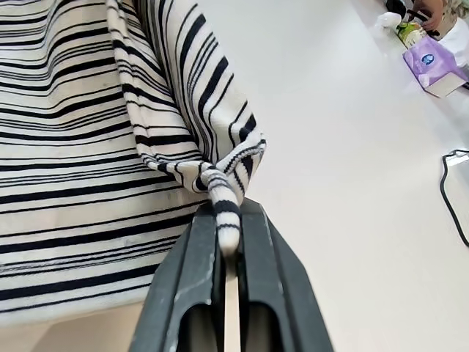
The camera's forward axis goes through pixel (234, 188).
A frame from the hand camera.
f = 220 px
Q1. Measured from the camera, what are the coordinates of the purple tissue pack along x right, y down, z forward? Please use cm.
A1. (46.2, -28.9, 50.9)

